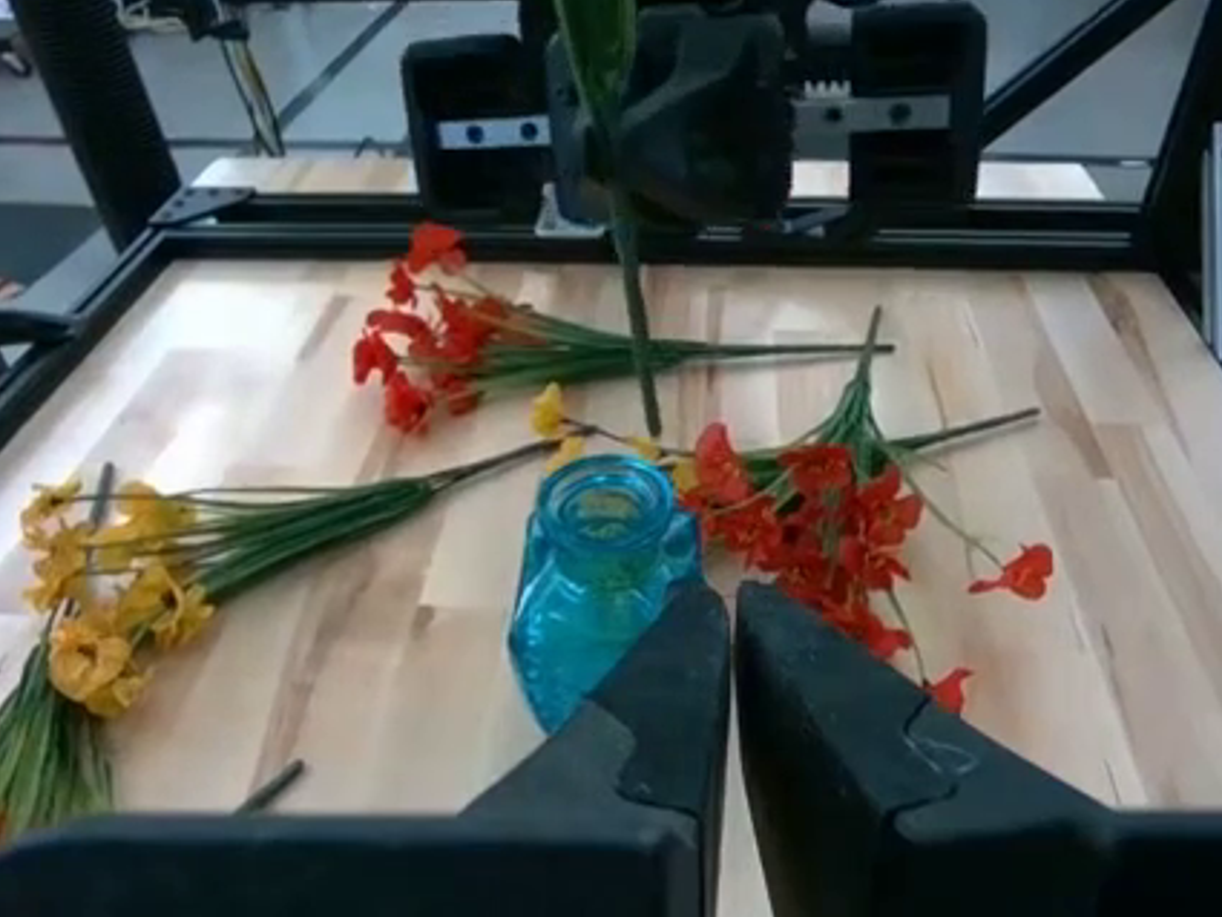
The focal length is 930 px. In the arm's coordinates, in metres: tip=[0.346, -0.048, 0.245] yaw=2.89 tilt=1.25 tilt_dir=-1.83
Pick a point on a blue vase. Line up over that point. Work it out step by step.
Blue vase: at (593, 579)
Spot straight below the gripper: below the picture
Error right in the picture ~ -0.027 m
Error up in the picture ~ 0.143 m
Picture right, in the arm's axes = (cos(yaw), sin(yaw)) = (cos(2.89), sin(2.89)) = (-0.969, 0.249)
Picture up, in the arm's axes = (-sin(yaw), cos(yaw)) = (-0.249, -0.969)
Move = error right * picture right + error up * picture up = -0.027 * (-0.969, 0.249) + 0.143 * (-0.249, -0.969) = (-0.009, -0.145) m
Target = tip + move = (0.346, -0.048) + (-0.009, -0.145) = (0.337, -0.193) m
Distance to move = sqrt((-0.009)**2 + (-0.145)**2) = 0.145 m
Lined up to begin with (within 0.02 m)? 0.145 >= 0.02, so no
